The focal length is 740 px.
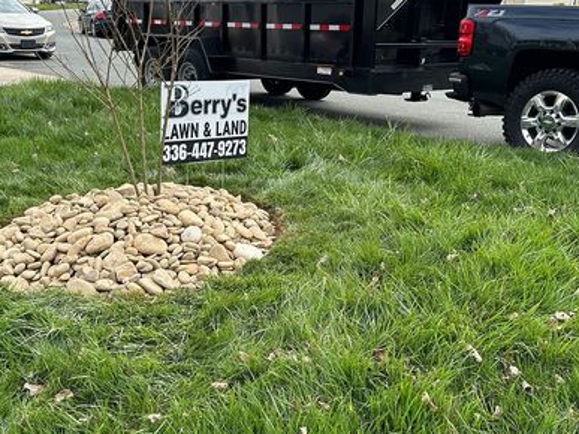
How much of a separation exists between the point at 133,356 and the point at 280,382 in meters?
0.68

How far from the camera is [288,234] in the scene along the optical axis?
4.50 m

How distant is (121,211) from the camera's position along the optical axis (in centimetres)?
440

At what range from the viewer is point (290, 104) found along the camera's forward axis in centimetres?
1041

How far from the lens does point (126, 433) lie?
248 cm

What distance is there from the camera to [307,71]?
8.89 metres

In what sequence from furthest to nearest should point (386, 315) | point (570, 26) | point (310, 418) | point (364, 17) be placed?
point (364, 17) > point (570, 26) > point (386, 315) > point (310, 418)

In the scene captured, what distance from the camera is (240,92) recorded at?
16.7 ft

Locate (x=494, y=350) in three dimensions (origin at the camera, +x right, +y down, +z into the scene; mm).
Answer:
(806, 528, 2950)

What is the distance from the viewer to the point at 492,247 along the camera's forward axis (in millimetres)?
3833

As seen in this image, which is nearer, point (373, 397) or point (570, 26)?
point (373, 397)

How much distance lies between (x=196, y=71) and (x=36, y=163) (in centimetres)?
434

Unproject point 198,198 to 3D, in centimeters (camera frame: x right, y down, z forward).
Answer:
(-59, -12, 479)

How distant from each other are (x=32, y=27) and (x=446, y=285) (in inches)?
646

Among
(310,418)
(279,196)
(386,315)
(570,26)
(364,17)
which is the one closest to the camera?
(310,418)

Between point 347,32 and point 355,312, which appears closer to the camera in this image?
point 355,312

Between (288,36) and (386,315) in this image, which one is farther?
(288,36)

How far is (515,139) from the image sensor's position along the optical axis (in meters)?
7.07

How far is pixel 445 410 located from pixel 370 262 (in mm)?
1405

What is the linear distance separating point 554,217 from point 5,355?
123 inches

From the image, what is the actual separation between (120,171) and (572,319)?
3.69 metres

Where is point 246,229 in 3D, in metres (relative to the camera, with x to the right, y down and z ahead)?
(-0.26, 0.08, 4.48)

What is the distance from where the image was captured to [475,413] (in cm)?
252
